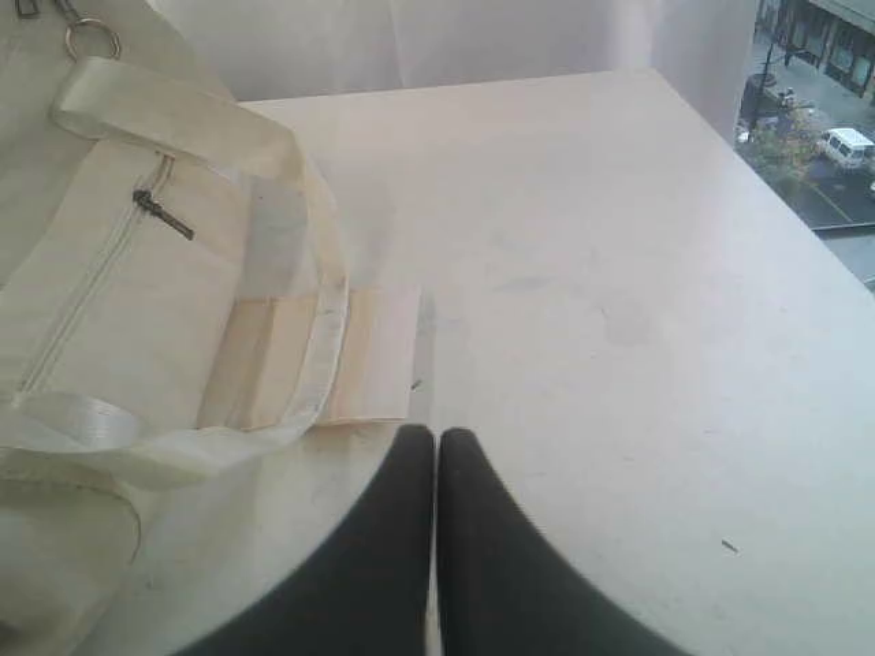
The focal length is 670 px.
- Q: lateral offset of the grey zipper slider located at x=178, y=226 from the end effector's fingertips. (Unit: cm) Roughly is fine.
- 12 cm to the left
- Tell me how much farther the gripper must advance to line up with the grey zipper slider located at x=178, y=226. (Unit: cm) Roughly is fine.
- Approx. 22 cm
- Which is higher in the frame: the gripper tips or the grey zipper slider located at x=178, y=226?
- The grey zipper slider located at x=178, y=226
